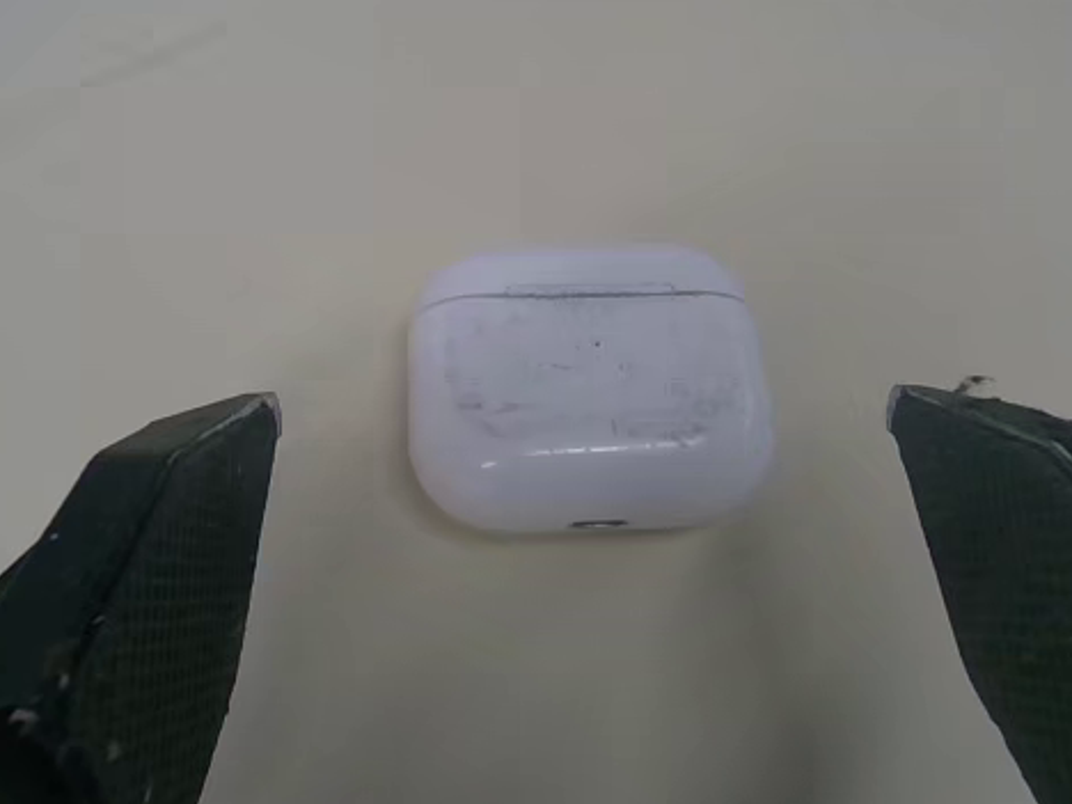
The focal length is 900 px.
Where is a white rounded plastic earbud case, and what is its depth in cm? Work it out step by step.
Position in the image: (592, 383)
Edges: (409, 395), (766, 384)
Size in the image = √((766 - 409)² + (395 - 384)²) = 357 px
Real size ≈ 4.9 cm
Distance from the camera = focal length × real size / size in the image = 900 × 4.9 / 357 = 12.4 cm
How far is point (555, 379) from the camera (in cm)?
12.0
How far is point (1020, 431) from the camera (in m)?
0.077
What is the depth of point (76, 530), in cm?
6.6
